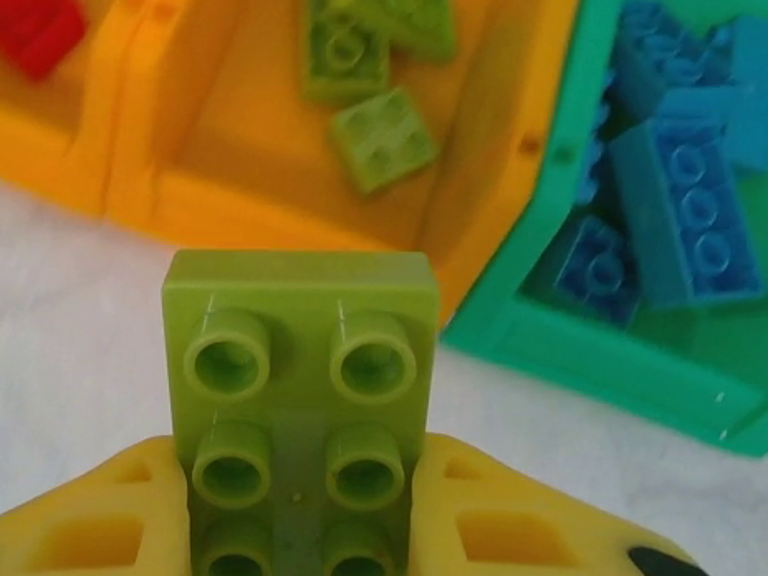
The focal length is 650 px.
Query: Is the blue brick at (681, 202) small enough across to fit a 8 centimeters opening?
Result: Yes.
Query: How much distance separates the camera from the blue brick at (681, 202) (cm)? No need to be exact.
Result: 22
